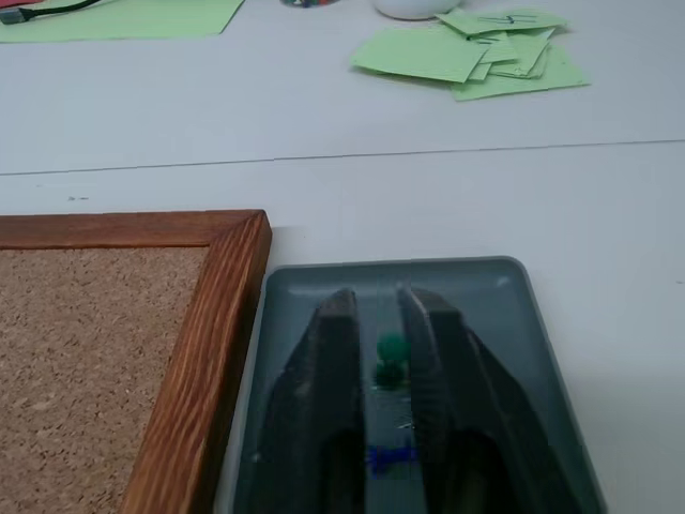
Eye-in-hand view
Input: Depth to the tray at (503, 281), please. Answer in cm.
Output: 15.8 cm
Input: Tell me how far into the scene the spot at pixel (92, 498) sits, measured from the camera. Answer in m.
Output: 0.108 m
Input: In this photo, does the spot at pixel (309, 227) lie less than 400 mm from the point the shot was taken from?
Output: Yes
